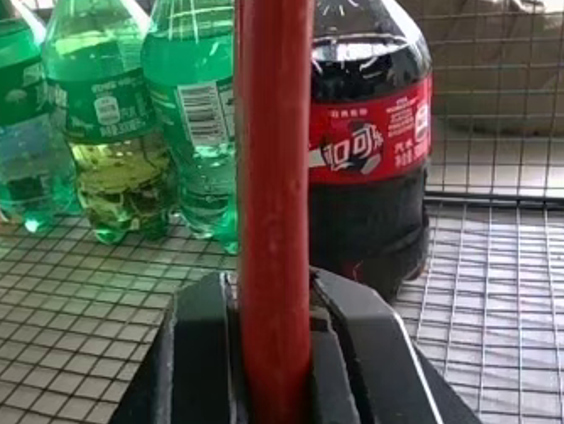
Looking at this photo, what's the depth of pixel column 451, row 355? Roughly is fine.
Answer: It's about 26 cm away.
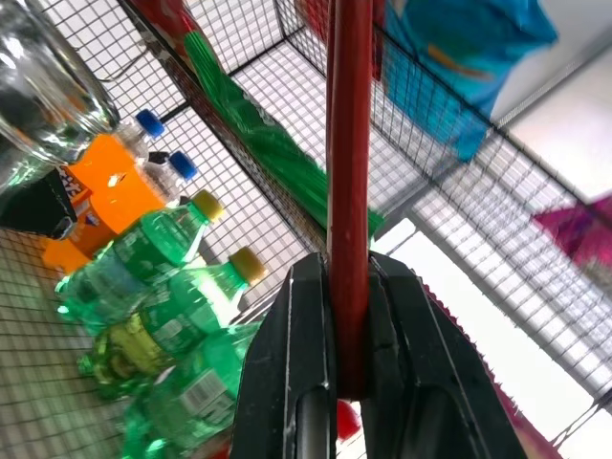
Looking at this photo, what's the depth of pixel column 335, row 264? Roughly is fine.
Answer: It's about 7 cm away.
